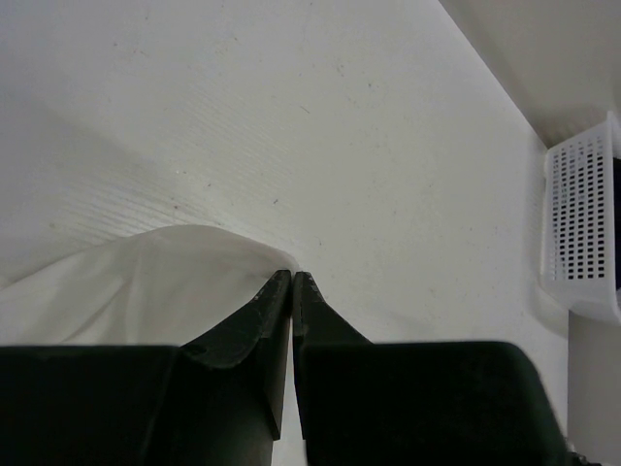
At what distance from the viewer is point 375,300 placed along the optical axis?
35.5 cm

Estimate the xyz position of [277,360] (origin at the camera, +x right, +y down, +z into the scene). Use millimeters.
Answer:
(-7, 32, 100)

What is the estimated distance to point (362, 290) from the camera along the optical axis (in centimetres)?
34.4

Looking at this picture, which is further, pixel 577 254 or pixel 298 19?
pixel 577 254

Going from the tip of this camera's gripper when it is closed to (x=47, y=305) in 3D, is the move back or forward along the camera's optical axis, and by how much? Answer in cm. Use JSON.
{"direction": "forward", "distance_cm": 2.5}

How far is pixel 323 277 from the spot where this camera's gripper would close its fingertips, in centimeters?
16.7

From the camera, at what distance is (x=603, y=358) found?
708mm

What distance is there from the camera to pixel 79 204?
20.3cm

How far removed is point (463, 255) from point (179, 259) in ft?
1.22

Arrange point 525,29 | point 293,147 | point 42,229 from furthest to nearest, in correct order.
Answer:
1. point 525,29
2. point 293,147
3. point 42,229

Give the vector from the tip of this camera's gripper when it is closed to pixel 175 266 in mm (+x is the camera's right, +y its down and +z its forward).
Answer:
(-67, -1, 63)

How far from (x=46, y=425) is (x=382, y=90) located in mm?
409

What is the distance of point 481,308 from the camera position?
0.49 m

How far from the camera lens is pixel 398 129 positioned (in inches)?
15.83

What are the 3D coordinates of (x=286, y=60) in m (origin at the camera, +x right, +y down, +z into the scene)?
(-0.014, -0.145, 0.308)

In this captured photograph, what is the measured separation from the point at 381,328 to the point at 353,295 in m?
0.05

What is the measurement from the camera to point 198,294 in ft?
0.72

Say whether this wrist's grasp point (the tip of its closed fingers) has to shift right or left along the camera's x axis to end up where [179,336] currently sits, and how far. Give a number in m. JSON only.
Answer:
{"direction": "left", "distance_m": 0.065}

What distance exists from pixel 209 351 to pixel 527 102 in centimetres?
75.7

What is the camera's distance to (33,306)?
0.567 feet

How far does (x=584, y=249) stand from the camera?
1.928ft

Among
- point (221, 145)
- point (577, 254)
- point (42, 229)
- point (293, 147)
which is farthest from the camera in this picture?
point (577, 254)

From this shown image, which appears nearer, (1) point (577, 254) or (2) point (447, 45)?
(2) point (447, 45)

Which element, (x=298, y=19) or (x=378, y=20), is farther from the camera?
(x=378, y=20)

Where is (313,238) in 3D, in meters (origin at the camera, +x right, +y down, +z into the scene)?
(0.009, 0.000, 0.311)

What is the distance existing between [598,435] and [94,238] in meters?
0.87

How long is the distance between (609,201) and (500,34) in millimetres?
306
